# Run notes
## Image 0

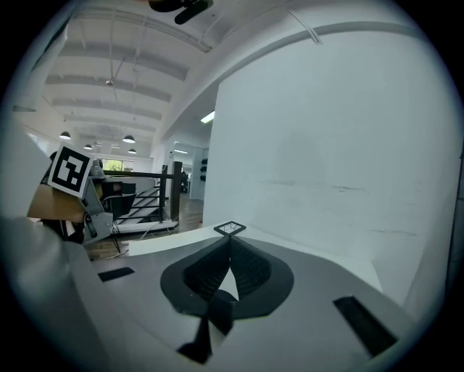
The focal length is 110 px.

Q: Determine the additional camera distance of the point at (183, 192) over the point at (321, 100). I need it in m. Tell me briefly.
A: Something like 4.06 m.
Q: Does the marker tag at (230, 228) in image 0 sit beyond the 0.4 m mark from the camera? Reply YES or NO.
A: YES
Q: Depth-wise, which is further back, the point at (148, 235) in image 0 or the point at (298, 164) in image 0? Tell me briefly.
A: The point at (148, 235) in image 0 sits farther back.
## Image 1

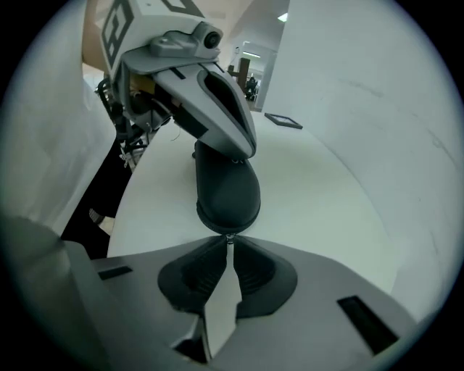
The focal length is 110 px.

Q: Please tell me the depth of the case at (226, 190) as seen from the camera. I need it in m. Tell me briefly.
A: Looks like 0.10 m.
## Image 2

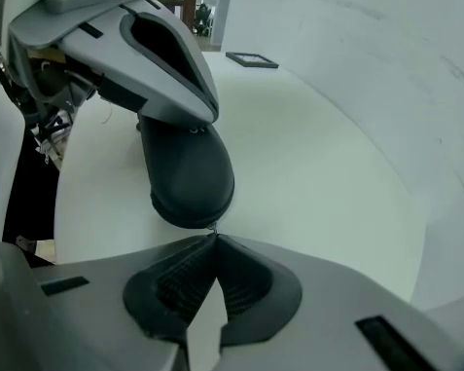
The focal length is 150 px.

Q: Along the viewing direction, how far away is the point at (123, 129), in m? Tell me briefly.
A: 0.15 m.
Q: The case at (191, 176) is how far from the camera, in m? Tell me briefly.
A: The case at (191, 176) sits about 0.10 m away.
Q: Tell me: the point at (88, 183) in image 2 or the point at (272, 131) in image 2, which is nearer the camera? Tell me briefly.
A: The point at (88, 183) in image 2 is nearer the lens.
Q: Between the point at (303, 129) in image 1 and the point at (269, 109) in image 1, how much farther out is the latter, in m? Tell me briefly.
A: 0.26 m more distance.
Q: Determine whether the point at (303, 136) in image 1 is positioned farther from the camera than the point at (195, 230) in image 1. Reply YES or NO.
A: YES
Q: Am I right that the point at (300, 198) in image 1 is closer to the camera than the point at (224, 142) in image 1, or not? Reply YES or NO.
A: NO
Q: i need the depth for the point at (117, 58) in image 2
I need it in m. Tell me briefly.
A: Approximately 0.04 m.
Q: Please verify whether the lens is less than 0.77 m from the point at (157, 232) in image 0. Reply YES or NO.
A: NO
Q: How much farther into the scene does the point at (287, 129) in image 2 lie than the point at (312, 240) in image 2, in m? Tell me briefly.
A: About 0.08 m further away.
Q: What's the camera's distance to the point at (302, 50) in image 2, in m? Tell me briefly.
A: Maybe 0.33 m.
